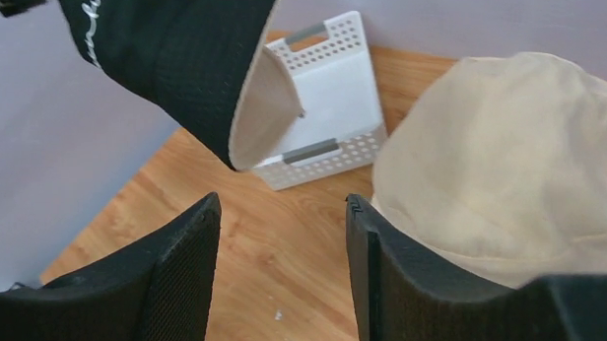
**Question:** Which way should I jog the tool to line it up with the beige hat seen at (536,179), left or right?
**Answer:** Right.

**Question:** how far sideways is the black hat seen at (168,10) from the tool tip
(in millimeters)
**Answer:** Left: 60 mm.

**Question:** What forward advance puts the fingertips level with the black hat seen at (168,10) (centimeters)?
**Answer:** 10.5 cm.

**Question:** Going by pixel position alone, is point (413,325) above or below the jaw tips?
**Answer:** Below.

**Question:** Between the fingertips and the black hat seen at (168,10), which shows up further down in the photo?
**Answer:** The fingertips.

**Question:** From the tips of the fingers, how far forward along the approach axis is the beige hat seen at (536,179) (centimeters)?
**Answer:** 5.4 cm.

